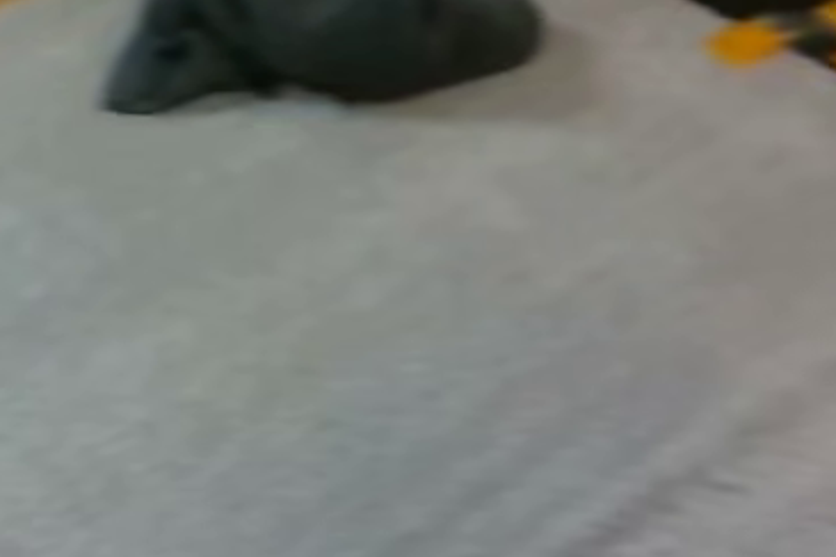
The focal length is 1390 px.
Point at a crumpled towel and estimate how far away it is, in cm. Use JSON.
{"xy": [323, 7], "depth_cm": 64.8}
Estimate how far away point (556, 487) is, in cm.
50.6
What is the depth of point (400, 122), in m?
0.671
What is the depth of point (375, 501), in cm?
50.0
